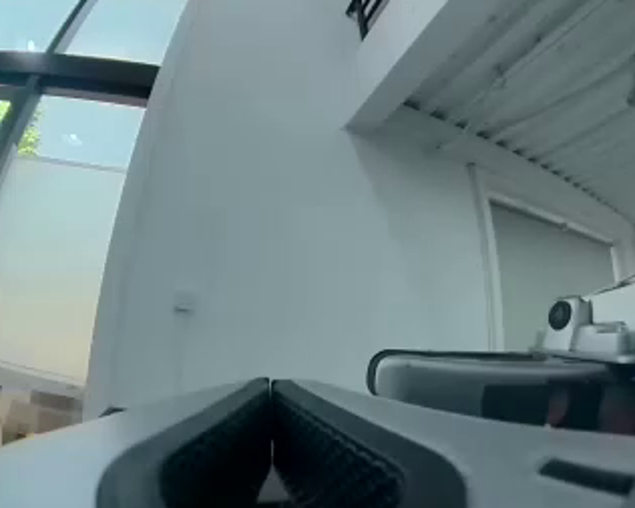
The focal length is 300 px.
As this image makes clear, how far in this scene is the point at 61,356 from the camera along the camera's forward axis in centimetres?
120.8

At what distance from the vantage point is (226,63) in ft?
5.097

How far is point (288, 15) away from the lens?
6.022 feet

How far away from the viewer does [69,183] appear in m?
1.347

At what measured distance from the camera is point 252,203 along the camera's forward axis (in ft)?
4.742

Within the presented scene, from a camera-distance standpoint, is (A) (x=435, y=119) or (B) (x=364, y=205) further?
(A) (x=435, y=119)

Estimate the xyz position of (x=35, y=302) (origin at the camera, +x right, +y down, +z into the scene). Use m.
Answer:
(-1.475, 0.286, 1.181)

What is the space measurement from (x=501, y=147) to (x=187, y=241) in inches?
100.95

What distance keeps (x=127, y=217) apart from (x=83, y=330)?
688mm

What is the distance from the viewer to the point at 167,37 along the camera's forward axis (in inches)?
67.61

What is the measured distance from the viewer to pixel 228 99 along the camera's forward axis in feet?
4.947

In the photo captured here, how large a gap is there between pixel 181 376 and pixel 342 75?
2.031 meters

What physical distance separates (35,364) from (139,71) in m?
1.894

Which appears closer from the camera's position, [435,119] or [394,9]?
[394,9]

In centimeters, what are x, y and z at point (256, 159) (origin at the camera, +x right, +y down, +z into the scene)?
(-31.1, -49.5, 150.3)

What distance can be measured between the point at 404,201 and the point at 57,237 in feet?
6.723

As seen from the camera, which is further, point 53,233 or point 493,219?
point 493,219

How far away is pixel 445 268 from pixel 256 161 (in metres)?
1.313

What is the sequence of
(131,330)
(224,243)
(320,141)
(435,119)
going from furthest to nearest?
1. (435,119)
2. (320,141)
3. (224,243)
4. (131,330)

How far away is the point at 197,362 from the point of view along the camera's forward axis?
119.5 cm

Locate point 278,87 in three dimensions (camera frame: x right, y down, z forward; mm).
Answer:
(-212, -1006, 1658)

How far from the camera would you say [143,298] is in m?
1.151

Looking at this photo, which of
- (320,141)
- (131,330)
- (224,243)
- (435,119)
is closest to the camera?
(131,330)
